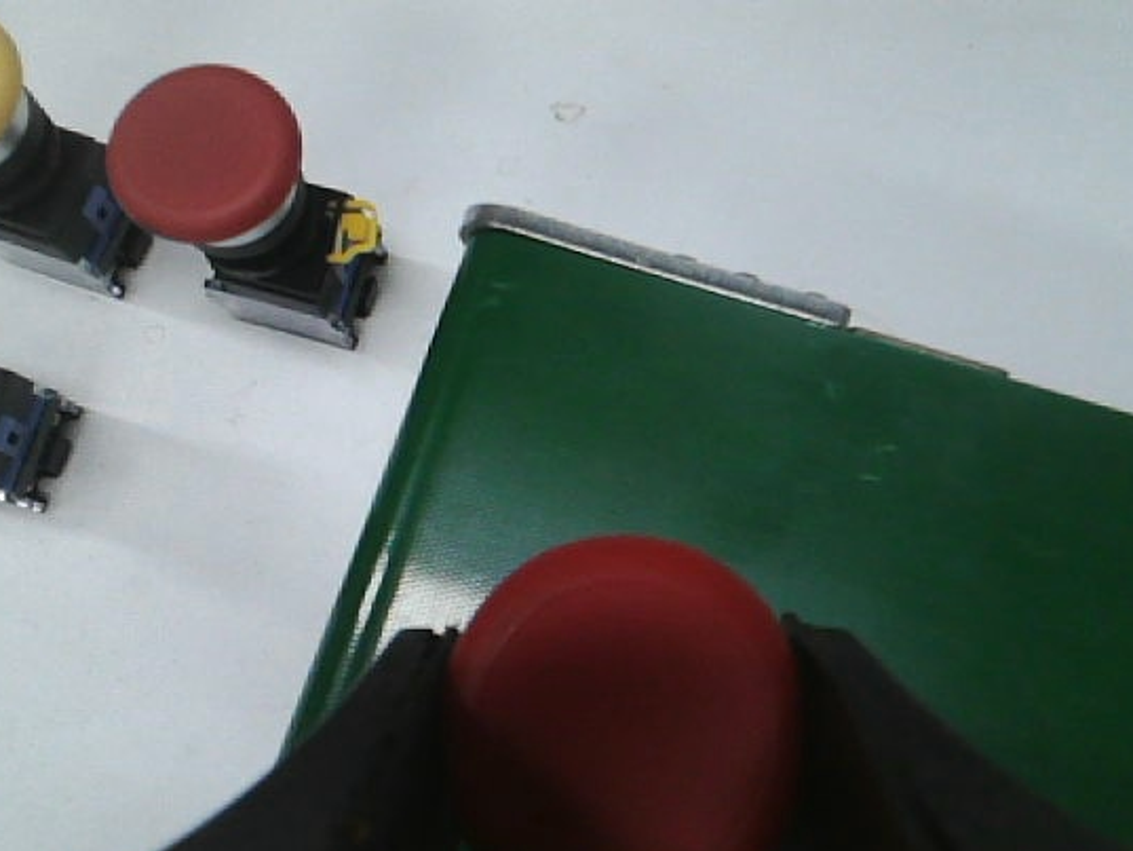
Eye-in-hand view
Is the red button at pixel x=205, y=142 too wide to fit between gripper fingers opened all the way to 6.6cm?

No

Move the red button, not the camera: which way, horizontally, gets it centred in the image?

right

